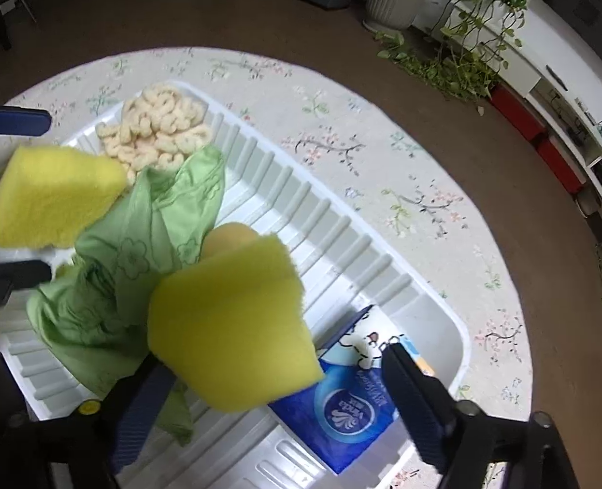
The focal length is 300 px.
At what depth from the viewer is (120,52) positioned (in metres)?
0.927

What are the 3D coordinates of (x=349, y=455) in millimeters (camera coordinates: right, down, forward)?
(25, 98, 112)

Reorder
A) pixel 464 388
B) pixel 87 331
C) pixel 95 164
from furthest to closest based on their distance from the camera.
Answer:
pixel 464 388 → pixel 95 164 → pixel 87 331

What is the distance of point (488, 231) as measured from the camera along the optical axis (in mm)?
220

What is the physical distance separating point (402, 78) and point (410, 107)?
21.0 centimetres

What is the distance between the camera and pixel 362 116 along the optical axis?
9.30 inches

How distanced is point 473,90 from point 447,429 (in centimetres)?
155.5

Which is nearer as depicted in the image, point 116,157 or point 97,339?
point 97,339

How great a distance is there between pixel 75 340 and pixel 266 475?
118 millimetres

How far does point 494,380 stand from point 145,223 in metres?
0.238

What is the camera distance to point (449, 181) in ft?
0.760

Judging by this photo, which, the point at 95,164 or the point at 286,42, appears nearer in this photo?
the point at 95,164

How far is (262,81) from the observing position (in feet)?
0.759

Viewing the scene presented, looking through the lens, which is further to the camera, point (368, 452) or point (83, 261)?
point (368, 452)

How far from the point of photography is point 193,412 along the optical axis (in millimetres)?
128

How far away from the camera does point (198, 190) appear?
148 mm

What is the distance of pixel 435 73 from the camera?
1143mm

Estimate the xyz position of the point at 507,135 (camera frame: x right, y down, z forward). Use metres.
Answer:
(1.040, -0.562, 1.149)

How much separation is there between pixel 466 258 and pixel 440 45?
152.3cm

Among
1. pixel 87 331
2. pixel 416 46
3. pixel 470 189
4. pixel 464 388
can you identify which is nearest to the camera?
pixel 87 331

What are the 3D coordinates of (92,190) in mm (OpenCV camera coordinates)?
(-104, -30, 121)

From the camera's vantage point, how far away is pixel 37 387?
8.9 cm

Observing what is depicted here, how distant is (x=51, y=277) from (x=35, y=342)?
62mm
